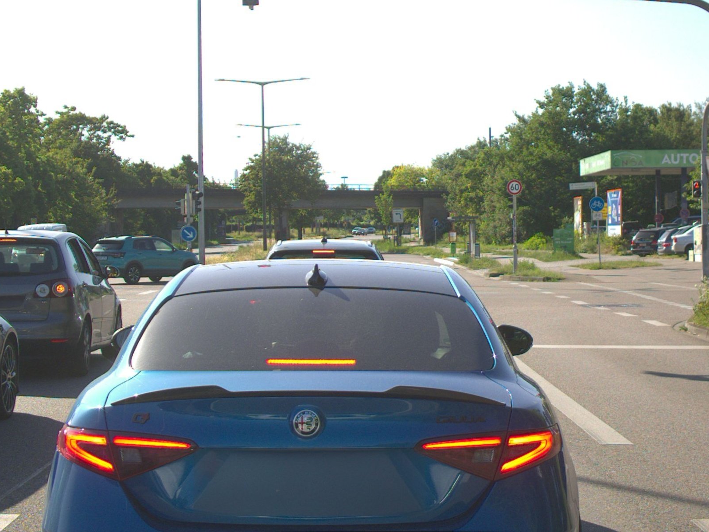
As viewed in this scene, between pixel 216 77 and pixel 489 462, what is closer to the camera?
pixel 489 462

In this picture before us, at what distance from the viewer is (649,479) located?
9742mm

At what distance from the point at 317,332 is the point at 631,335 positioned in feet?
63.2

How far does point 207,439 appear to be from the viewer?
15.0 ft

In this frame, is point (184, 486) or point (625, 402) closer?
point (184, 486)

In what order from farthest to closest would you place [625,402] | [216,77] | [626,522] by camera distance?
1. [216,77]
2. [625,402]
3. [626,522]

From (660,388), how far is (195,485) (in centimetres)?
1155

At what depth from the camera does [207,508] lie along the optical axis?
4628 millimetres

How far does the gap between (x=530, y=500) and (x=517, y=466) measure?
4.4 inches

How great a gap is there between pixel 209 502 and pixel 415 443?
65 centimetres

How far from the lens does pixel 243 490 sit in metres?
4.58

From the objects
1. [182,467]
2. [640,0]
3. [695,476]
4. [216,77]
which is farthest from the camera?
[216,77]

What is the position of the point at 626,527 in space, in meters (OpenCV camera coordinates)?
(1.45, 1.38, 8.07)

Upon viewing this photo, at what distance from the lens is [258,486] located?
465 centimetres

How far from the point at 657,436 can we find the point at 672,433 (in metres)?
0.21

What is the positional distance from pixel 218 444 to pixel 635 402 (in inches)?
403

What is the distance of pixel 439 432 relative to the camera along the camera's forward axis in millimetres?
4586

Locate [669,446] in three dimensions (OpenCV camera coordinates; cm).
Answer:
(235, 134, 1130)

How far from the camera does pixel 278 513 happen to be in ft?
15.1

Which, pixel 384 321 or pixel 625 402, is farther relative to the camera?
pixel 625 402

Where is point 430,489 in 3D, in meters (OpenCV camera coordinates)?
(0.23, 0.67, 4.60)

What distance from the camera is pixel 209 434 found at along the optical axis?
15.1 feet

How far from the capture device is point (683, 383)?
16.2 meters
